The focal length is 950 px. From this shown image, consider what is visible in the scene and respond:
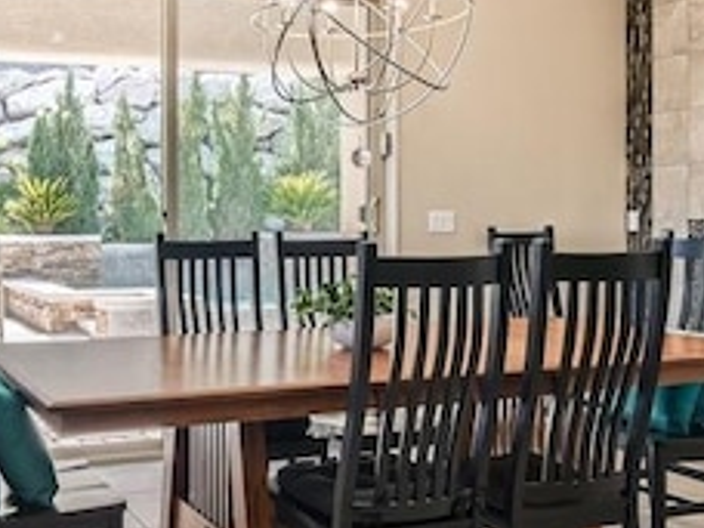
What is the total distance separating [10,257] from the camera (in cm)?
414

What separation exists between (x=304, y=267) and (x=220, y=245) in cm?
36

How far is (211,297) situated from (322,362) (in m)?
0.92

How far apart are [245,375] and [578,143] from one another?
3.74 metres

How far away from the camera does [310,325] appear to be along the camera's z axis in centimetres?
330

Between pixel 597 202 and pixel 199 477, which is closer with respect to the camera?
pixel 199 477

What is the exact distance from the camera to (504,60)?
17.9ft

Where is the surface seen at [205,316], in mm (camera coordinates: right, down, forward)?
(-557, 195, 3498)

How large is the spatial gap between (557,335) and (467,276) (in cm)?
73

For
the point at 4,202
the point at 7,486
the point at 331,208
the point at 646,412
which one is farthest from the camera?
the point at 331,208

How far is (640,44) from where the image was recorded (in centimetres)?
583

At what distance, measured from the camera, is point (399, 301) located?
2.26 metres

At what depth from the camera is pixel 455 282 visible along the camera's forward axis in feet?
7.65

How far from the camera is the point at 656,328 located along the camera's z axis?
2690mm

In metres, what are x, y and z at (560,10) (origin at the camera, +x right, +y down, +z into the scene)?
(1.12, -1.44, 5.66)

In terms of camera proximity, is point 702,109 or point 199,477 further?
point 702,109

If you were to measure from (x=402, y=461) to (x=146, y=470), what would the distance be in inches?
88.2

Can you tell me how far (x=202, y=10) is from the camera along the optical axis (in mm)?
4593

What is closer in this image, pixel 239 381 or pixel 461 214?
pixel 239 381

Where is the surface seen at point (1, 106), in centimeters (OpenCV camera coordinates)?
(-160, -72, 410)

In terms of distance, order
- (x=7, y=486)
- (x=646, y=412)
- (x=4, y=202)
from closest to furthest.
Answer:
1. (x=7, y=486)
2. (x=646, y=412)
3. (x=4, y=202)

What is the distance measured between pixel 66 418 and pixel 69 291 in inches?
92.4

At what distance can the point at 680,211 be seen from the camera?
18.7 feet
